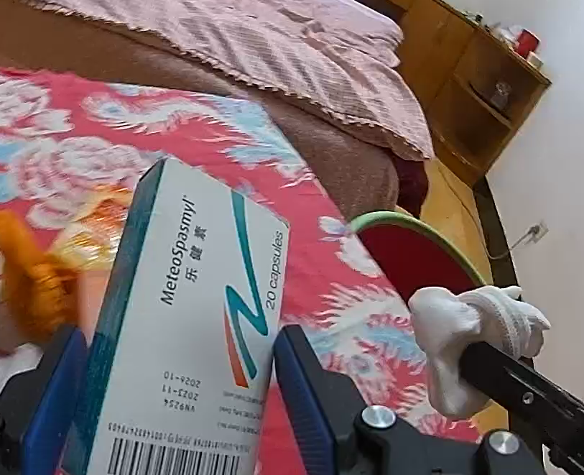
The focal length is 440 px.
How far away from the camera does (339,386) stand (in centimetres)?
9.5

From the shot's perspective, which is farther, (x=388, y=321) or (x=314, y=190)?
(x=314, y=190)

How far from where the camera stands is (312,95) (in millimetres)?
820

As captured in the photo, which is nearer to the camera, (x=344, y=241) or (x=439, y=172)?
(x=344, y=241)

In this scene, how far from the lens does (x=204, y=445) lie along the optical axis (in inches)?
3.88

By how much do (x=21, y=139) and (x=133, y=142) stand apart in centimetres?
9.6

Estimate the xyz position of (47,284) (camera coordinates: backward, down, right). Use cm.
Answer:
(-18.4, 2.3, -11.4)

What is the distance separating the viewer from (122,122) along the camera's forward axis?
0.364 meters

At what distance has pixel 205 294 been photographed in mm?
111

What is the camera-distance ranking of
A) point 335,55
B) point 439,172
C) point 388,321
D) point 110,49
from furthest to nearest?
point 439,172 → point 335,55 → point 110,49 → point 388,321

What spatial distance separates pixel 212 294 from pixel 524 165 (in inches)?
91.05

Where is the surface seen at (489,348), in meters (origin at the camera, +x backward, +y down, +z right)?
(-0.172, 0.046, 0.086)

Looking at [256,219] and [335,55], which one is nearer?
[256,219]

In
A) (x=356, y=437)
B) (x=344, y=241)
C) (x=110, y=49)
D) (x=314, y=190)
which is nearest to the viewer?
(x=356, y=437)

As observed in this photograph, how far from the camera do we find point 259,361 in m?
0.118

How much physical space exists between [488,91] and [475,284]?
7.744ft

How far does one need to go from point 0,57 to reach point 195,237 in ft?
3.370

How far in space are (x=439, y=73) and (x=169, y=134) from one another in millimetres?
2711

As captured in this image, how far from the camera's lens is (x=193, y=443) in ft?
0.318

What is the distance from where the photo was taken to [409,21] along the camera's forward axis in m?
2.700

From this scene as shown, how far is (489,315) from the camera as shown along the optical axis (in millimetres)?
176

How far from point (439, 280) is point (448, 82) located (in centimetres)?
240.8

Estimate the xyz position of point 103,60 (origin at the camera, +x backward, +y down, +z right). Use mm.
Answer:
(-778, -361, -367)
